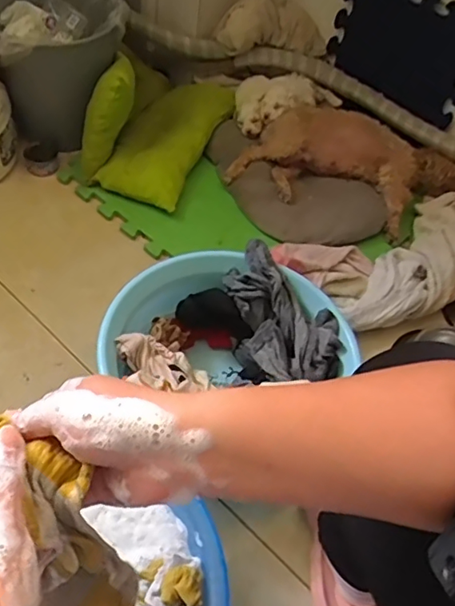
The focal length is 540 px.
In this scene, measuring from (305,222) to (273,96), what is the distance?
280 millimetres

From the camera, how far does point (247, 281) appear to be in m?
0.794

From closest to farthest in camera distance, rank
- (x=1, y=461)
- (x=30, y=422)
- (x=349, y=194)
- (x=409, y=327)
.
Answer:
(x=1, y=461), (x=30, y=422), (x=409, y=327), (x=349, y=194)

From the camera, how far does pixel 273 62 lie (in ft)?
3.994

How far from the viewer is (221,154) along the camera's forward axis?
3.731 feet

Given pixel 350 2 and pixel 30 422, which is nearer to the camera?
pixel 30 422

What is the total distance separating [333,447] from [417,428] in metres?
0.041

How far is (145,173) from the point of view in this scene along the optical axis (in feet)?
3.429

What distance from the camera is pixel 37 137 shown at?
3.534 feet

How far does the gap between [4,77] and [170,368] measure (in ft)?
2.156

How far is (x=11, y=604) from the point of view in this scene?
20.8 centimetres

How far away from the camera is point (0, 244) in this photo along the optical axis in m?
0.948

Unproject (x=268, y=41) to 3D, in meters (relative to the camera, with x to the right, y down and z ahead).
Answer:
(0.083, -0.560, 1.207)

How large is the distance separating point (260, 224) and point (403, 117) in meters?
0.395

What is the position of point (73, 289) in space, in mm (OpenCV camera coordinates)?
(-268, -22, 919)

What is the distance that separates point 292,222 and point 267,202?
0.200 feet

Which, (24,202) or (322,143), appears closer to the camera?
(24,202)

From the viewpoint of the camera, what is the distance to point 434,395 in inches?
10.95

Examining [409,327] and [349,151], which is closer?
[409,327]

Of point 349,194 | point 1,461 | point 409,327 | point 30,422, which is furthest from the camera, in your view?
point 349,194

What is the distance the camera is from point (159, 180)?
3.406ft

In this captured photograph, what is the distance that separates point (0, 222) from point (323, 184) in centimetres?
62.8

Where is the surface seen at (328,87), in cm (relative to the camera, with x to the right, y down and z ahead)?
(21.4, -46.6, 122.7)
